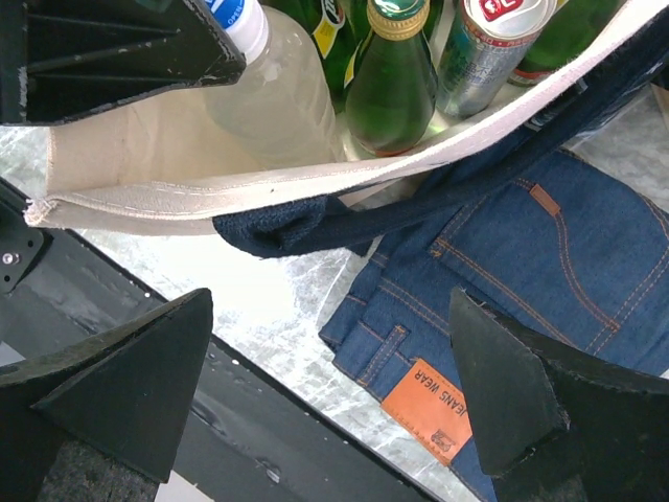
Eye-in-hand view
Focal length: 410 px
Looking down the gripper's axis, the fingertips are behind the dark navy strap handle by 8 mm.
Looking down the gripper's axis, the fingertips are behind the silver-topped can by 162 mm.
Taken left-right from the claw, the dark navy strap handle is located 8 mm left.
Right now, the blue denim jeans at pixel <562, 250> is 252 mm from the gripper tips.
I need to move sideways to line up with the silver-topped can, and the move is 90 mm right.
